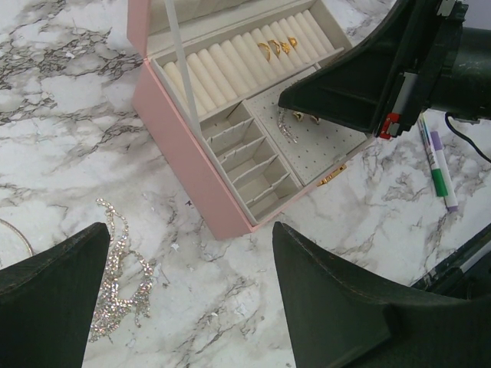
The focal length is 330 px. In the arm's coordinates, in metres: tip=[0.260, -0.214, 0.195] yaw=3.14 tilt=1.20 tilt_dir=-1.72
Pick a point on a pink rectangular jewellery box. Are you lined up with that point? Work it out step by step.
Pink rectangular jewellery box: pixel (251, 156)
Where the gripper would land, going straight down: (130, 262)
Offset right in the picture ≈ 0.101 m
Offset up in the picture ≈ 0.096 m
Picture right, in the arm's axes = (cos(yaw), sin(yaw)) = (cos(3.14), sin(3.14)) = (-1.000, 0.002)
Picture up, in the arm's axes = (-sin(yaw), cos(yaw)) = (-0.002, -1.000)
Move = offset right · picture right + offset up · picture up = 0.101 · (-1.000, 0.002) + 0.096 · (-0.002, -1.000) = (-0.101, -0.096) m
New position = tip + move = (0.260, -0.214) + (-0.101, -0.096) = (0.159, -0.310) m
Distance to move = √((-0.101)² + (-0.096)²) = 0.139 m
Lined up (within 0.02 m)? 0.139 ≥ 0.02, so no
